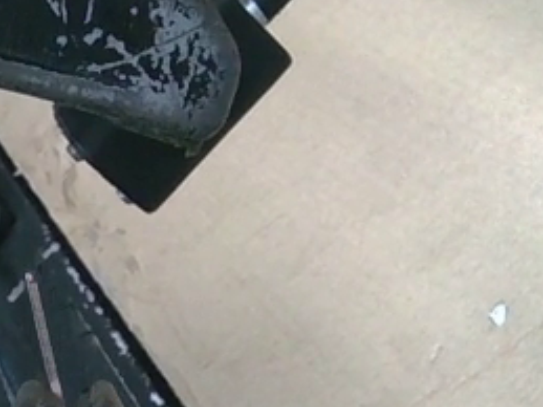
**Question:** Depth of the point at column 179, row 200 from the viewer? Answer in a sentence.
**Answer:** The camera is separated from the point at column 179, row 200 by 0.369 m.

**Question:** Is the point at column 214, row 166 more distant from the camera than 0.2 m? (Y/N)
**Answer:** Y.

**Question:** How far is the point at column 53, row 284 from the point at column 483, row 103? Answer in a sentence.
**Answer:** The point at column 53, row 284 and the point at column 483, row 103 are 0.208 m apart.

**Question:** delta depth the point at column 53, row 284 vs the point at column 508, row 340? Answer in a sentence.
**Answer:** Along the depth axis, the point at column 53, row 284 lies beyond the point at column 508, row 340 by 0.148 m.

